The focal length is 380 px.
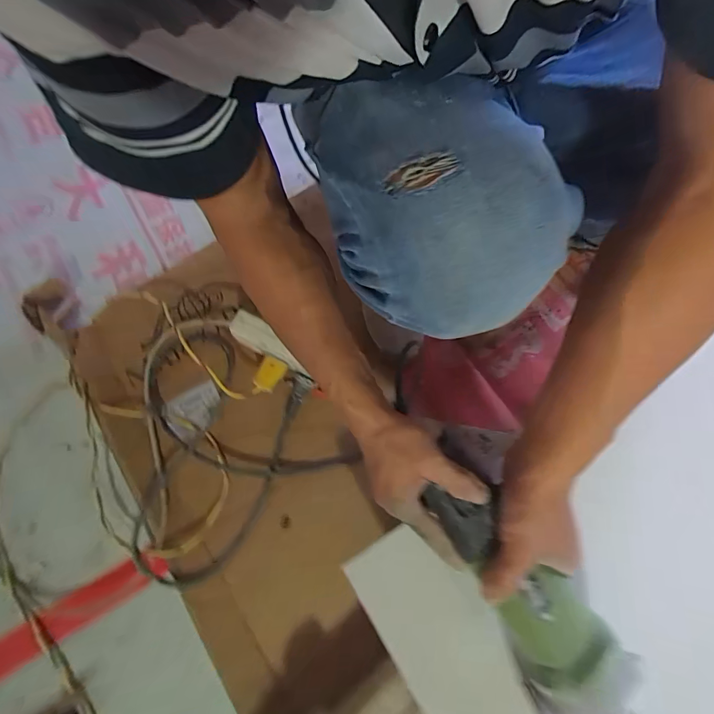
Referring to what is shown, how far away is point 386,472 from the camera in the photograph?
1.035ft

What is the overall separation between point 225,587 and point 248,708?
0.407ft

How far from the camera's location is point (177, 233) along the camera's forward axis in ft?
2.039

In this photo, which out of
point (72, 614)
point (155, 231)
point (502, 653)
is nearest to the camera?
point (502, 653)

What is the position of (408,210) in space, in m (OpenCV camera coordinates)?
(0.026, -0.073, 0.189)

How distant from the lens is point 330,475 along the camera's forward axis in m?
0.563

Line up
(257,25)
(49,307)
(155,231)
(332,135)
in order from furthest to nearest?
(155,231), (49,307), (332,135), (257,25)

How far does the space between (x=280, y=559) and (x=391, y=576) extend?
18.9cm

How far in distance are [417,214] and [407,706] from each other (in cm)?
45.3

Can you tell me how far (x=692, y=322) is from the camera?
0.761ft

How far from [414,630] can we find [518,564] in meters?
0.141

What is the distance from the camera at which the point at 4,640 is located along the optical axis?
0.475 meters

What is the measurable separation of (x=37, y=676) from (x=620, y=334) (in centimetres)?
75.0

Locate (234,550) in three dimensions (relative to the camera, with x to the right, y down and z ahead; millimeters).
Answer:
(-152, 240, 476)

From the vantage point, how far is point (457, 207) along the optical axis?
179mm

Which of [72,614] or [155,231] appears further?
[155,231]

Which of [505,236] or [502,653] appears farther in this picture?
[502,653]

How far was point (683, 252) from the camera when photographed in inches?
8.36

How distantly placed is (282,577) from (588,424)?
1.360 feet

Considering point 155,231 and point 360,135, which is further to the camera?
point 155,231

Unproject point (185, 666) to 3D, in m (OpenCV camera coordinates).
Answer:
(-0.202, 0.364, 0.451)

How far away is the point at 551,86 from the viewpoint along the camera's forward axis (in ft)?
1.012

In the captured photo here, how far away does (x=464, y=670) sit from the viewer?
0.347 meters
